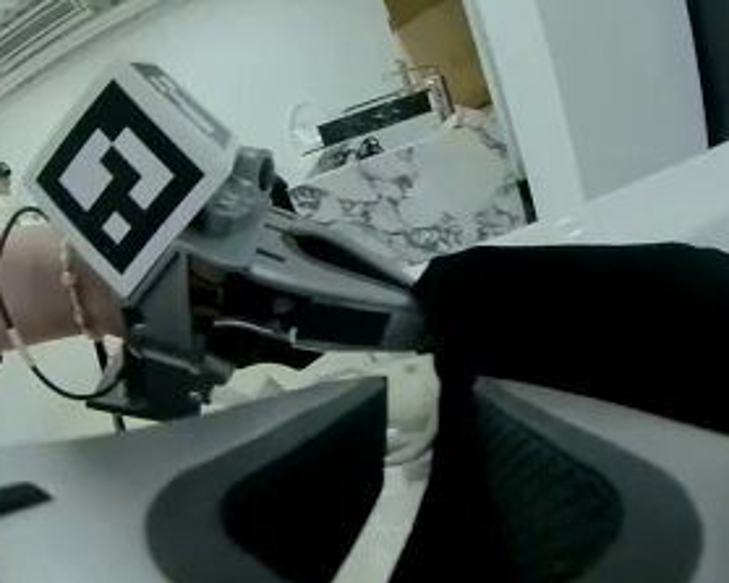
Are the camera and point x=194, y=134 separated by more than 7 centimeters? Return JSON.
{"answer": true}
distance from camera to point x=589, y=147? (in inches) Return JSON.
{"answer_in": 17.4}
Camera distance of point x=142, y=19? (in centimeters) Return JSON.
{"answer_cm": 328.7}
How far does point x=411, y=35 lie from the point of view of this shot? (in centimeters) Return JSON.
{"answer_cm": 140.5}
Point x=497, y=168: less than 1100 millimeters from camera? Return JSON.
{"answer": true}
